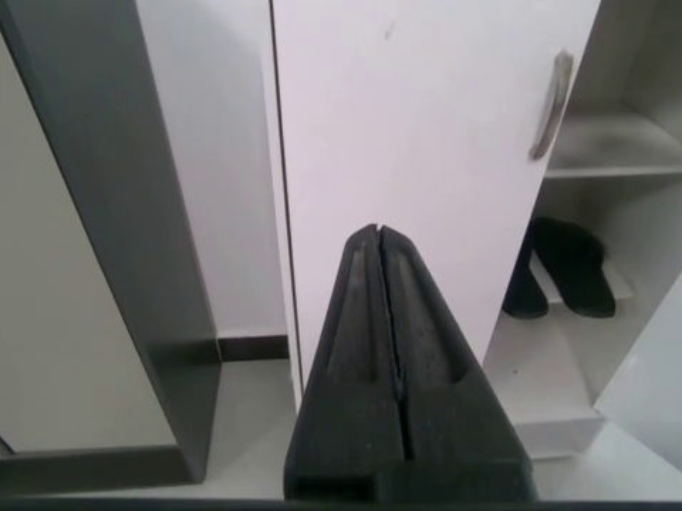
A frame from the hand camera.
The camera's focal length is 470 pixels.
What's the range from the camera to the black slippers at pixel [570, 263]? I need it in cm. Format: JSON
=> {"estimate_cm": 70.5}
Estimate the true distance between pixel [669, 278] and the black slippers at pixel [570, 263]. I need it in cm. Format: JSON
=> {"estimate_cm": 13.6}
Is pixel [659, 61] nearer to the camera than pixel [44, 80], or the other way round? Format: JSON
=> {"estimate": "pixel [44, 80]"}
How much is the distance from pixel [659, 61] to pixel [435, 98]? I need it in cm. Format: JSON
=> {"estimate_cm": 43.6}
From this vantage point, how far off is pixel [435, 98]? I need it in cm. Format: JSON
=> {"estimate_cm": 38.5}
